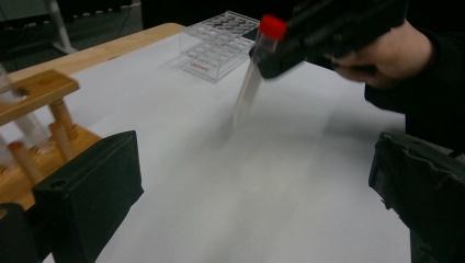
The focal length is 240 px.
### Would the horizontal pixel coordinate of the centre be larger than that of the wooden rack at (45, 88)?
yes

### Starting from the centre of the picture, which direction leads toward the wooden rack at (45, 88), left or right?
left

